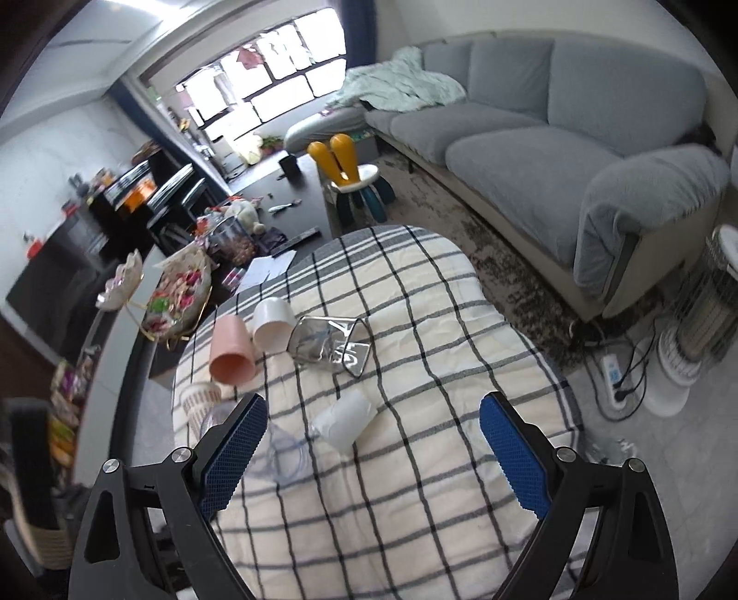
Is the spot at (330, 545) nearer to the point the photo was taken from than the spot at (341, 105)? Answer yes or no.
Yes.

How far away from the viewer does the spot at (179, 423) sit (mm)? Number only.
397

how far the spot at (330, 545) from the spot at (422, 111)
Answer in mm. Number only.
1738

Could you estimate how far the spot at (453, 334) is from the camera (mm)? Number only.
342

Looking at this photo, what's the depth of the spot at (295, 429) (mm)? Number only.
334

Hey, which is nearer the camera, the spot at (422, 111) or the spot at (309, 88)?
spot at (422, 111)

